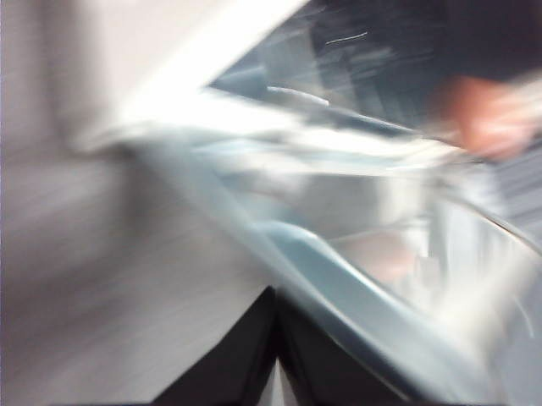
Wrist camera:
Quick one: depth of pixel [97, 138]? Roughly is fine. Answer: about 0.18 meters
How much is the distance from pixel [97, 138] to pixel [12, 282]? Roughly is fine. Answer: about 0.08 meters
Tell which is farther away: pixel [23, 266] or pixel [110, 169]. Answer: pixel [110, 169]
